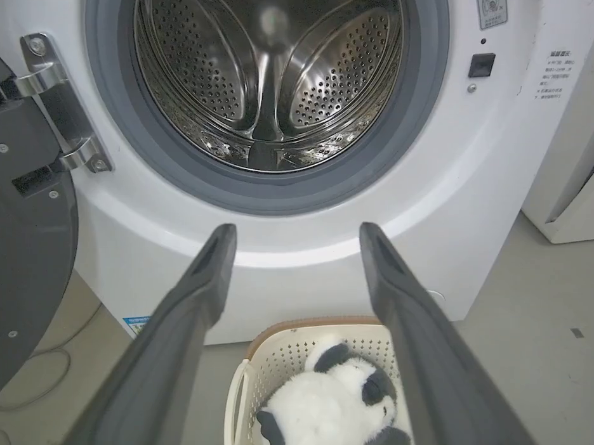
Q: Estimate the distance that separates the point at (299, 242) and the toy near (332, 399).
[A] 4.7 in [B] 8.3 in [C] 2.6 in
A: [B]
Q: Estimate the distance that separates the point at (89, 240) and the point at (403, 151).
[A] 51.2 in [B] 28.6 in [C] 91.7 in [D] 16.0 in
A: [D]
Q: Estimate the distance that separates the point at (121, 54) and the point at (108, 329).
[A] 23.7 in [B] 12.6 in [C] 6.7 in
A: [A]
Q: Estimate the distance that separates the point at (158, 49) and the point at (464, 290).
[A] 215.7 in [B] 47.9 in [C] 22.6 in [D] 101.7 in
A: [C]
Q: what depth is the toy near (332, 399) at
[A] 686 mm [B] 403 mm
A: [B]
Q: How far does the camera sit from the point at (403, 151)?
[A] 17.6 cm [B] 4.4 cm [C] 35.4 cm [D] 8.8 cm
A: [C]
